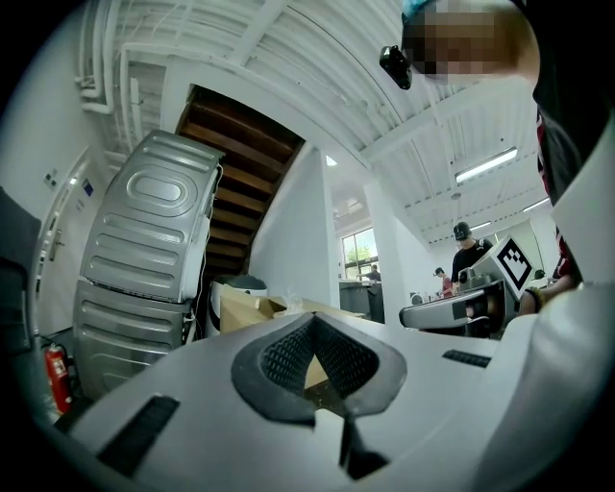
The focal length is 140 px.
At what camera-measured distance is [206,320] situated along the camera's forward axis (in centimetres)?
106.0

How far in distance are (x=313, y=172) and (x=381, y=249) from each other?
1.141 meters

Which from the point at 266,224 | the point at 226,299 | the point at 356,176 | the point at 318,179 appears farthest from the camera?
the point at 266,224

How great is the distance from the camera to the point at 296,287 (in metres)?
1.220

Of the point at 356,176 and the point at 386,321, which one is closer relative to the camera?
the point at 386,321

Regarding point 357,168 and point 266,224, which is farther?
point 266,224

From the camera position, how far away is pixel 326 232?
42.52 inches

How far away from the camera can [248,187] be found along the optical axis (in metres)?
1.562

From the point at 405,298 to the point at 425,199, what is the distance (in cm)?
248.9

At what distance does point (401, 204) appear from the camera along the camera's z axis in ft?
9.017

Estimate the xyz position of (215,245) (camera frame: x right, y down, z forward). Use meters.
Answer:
(-1.295, 0.024, 1.827)

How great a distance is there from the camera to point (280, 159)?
1.539m

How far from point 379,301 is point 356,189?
1.809 m

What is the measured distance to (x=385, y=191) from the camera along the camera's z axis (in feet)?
6.018

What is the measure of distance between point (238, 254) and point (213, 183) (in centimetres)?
150.3

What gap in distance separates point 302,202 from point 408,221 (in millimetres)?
2976

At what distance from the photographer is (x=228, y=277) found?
1.218 m

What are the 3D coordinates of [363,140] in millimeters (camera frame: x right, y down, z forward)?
(688, -1288, 1524)

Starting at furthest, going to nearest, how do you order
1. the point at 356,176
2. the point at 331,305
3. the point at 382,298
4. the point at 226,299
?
the point at 356,176
the point at 382,298
the point at 331,305
the point at 226,299

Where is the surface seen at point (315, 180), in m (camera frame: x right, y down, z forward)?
(0.070, -0.620, 1.342)

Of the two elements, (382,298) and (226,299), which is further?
(382,298)

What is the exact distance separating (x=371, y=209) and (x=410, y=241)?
3100mm

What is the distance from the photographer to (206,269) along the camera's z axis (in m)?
1.848
